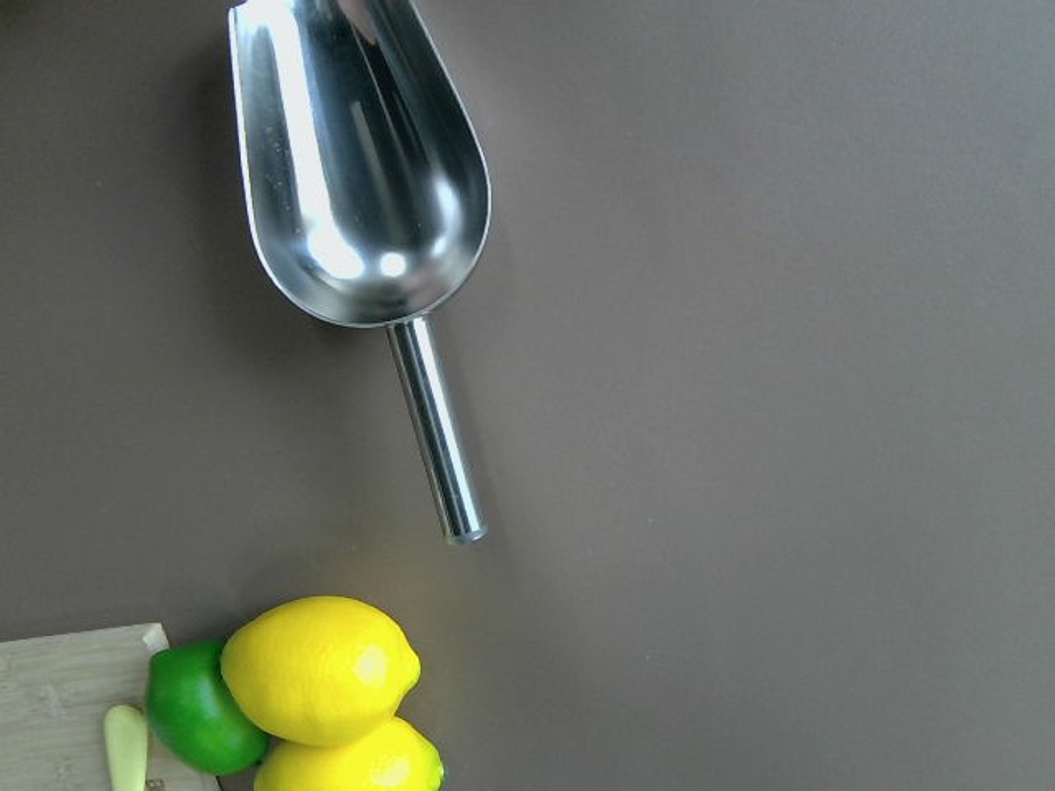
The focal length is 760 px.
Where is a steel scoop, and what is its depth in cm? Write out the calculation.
Pixel: (363, 163)
Endpoints: (269, 275), (474, 264)
Span in the image = sqrt((474 - 269)**2 + (275 - 264)**2) = 205 px
Actual span ~ 8.3 cm
Depth = focal length * actual span / span in the image = 760 * 8.3 / 205 = 30.8 cm
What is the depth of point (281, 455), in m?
0.372
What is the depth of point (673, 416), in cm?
35.8
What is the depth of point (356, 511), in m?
0.378
